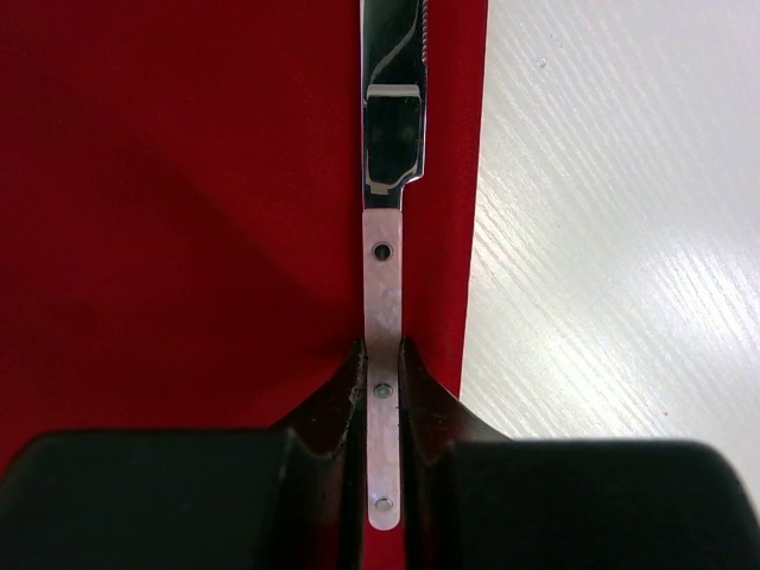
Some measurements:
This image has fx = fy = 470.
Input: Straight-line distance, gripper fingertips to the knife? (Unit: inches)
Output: Distance is 3.6 inches.
